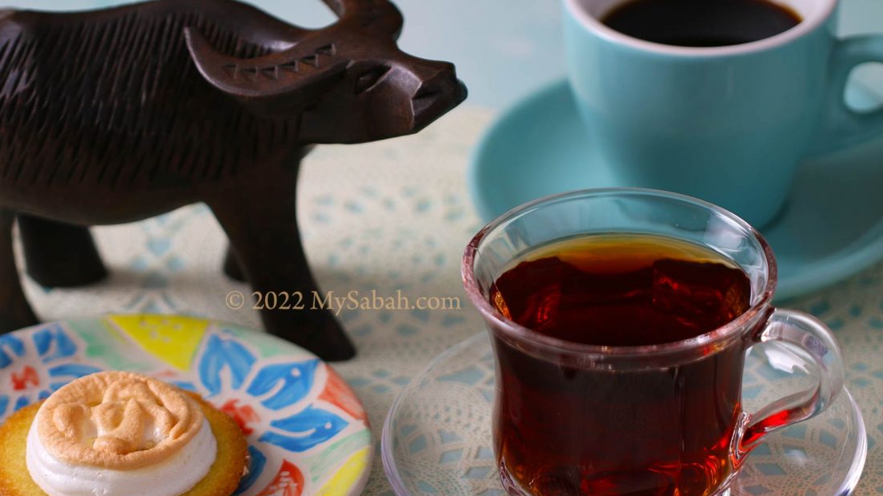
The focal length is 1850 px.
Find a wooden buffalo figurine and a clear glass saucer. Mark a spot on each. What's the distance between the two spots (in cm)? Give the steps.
Wooden buffalo figurine: pixel (163, 132), depth ≈ 52.0 cm
Clear glass saucer: pixel (472, 480), depth ≈ 48.9 cm
Gap across the image ≈ 12.7 cm
Depth gap = 52.0 - 48.9 = 3.1 cm
Straight-line distance = √(gap across the image² + depth gap²) = √(12.7² + 3.1²) = 13.1 cm
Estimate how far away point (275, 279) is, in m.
0.55
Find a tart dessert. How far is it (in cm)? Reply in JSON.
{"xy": [116, 458], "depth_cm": 47.6}
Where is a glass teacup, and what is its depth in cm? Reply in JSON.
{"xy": [634, 388], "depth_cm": 44.9}
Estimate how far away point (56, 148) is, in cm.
52.3
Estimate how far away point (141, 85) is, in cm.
51.9
